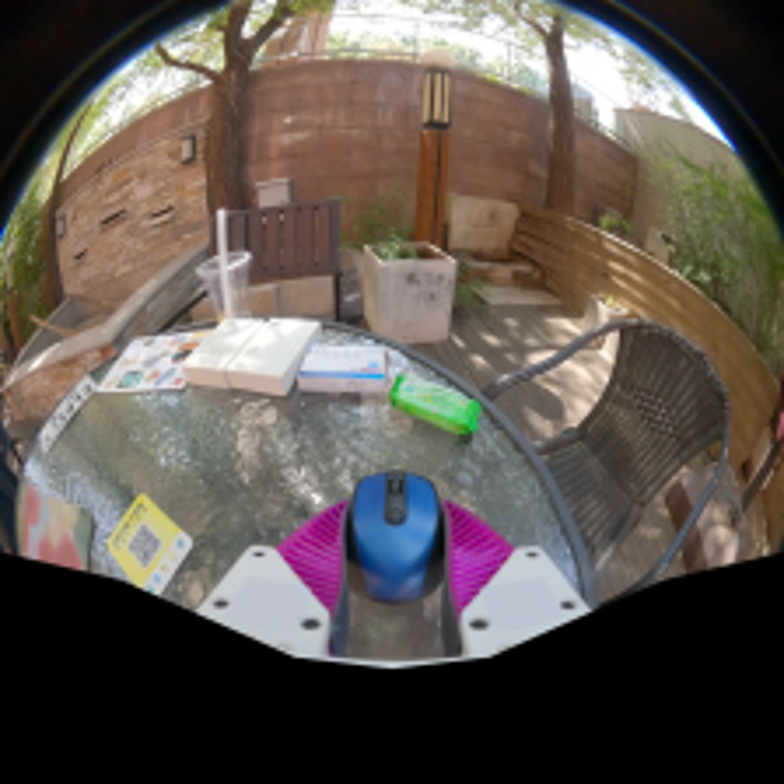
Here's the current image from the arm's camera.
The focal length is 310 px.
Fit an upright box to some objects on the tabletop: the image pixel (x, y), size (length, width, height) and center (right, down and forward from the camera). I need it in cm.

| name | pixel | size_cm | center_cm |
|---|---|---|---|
| green plastic packet | [442, 407] | [9.2, 3.7, 1.9] | [4.2, 1.6, 30.2] |

